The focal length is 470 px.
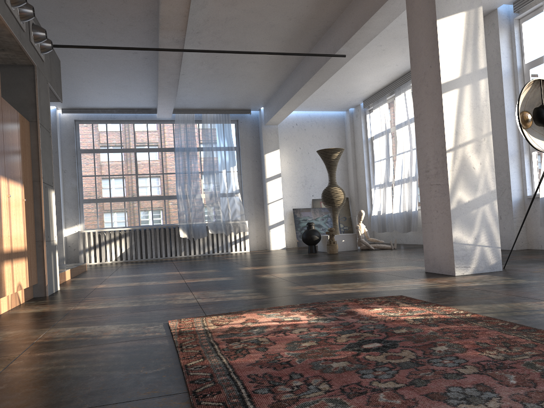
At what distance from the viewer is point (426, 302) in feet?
11.4

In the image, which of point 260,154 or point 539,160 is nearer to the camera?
point 539,160

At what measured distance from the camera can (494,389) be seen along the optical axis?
1.65m

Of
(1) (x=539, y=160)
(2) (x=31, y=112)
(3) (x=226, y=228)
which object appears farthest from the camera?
(3) (x=226, y=228)

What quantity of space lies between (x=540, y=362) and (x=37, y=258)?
17.4 feet

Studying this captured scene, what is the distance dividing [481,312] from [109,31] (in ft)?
23.6

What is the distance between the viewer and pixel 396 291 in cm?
409

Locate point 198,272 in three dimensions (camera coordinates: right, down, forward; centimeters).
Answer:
(-144, 91, 730)

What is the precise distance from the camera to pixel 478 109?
5.05 meters

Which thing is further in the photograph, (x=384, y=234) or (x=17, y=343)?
(x=384, y=234)

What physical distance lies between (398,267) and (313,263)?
1.80 m

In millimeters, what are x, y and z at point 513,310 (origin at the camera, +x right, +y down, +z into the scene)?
(1404, 610, 2982)

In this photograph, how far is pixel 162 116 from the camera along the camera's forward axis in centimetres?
1235

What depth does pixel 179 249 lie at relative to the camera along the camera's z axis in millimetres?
12461

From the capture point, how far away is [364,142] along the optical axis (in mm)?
13400

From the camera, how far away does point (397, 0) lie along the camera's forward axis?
612cm

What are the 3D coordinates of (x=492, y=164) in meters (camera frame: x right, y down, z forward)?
(2.16, -0.53, 5.07)

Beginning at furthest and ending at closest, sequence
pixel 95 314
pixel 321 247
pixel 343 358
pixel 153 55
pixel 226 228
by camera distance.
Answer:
pixel 226 228 → pixel 321 247 → pixel 153 55 → pixel 95 314 → pixel 343 358

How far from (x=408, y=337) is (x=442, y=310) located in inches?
30.2

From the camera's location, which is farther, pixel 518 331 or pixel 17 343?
pixel 17 343

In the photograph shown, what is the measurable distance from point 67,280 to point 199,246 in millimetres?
5208

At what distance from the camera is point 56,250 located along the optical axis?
610 cm

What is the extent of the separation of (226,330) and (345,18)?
6.07 meters
